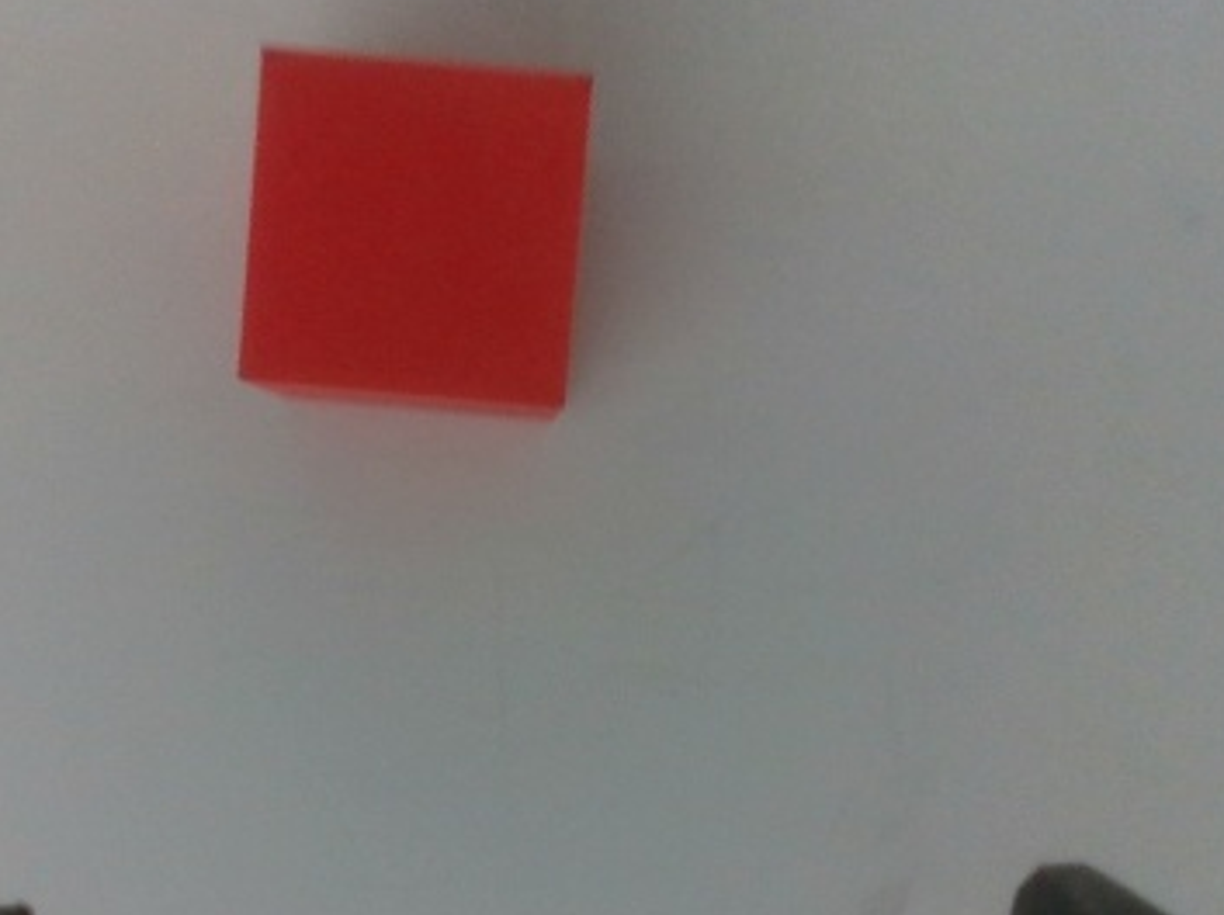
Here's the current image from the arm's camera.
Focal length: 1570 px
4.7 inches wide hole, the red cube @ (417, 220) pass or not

Yes.

